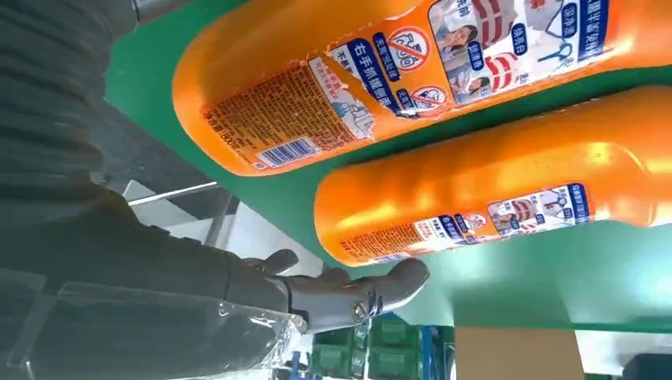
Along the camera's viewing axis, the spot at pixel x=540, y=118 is 20.0 cm out.
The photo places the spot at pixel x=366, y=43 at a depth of 12.6 cm.
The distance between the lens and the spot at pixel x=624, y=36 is 11.4 cm.
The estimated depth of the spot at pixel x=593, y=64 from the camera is 12.5 cm.
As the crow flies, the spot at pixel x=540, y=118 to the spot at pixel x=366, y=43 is 13.2 cm.
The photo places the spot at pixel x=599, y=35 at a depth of 11.5 cm.
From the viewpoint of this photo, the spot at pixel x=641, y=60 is 12.4 cm away.
